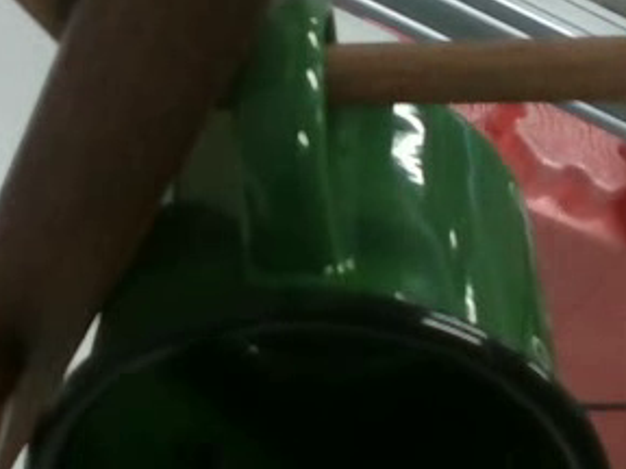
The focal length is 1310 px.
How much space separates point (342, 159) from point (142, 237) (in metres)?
0.035

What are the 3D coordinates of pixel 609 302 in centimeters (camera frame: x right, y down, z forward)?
(28.8, 6.7, 128.5)

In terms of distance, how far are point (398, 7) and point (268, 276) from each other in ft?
2.757

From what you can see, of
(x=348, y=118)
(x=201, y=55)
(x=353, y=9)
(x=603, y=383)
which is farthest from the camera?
(x=603, y=383)

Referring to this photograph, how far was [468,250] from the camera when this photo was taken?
0.201 metres

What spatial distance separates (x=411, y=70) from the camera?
0.187 metres

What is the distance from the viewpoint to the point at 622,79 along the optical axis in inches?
7.13

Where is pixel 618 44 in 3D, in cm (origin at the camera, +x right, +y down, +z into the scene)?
(4.2, -2.6, 18.2)

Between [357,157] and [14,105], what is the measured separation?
436mm

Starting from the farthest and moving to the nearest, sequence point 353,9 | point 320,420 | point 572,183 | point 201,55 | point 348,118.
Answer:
point 572,183 → point 353,9 → point 320,420 → point 348,118 → point 201,55

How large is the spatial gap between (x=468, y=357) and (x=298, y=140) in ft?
0.132

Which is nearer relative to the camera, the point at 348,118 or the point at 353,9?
the point at 348,118

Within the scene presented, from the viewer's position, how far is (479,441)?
24.6 centimetres

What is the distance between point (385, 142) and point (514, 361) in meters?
0.039

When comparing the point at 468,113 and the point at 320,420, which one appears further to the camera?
the point at 468,113

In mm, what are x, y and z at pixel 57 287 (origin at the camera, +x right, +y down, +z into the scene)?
(-41, 9, 213)

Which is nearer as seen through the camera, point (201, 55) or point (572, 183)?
point (201, 55)

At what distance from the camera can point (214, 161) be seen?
0.214 metres

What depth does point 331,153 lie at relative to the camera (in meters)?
0.192

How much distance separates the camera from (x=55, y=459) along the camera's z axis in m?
0.203

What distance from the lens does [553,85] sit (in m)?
0.183

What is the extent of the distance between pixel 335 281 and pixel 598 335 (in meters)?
1.172

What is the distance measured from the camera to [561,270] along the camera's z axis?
4.145ft
